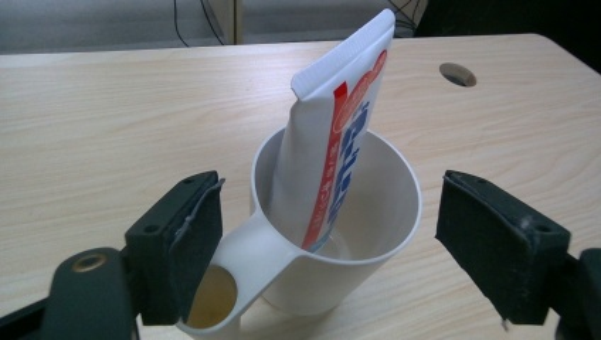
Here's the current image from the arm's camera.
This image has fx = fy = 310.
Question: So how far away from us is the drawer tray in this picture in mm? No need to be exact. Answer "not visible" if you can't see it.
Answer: not visible

Question: Does the toothpaste tube fall at a range of less than 200 millimeters from the camera? Answer "not visible" if you can't see it.
Answer: yes

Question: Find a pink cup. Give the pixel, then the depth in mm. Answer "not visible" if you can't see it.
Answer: not visible

